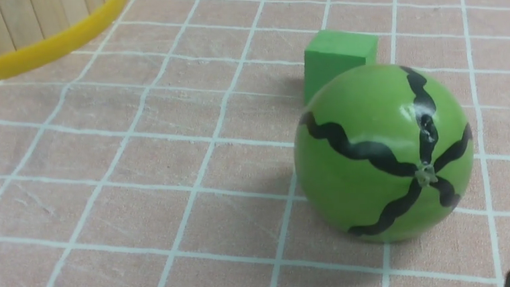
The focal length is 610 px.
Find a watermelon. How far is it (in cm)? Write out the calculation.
Location: (385, 134)
Edges: (294, 153), (472, 153)
Size in the image = 472 - 294 = 178 px
Actual size ≈ 7.5 cm
Distance = focal length × actual size / size in the image = 610 × 7.5 / 178 = 25.7 cm
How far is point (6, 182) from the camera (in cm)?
31.7
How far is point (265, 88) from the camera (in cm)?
37.4
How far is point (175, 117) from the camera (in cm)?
35.4
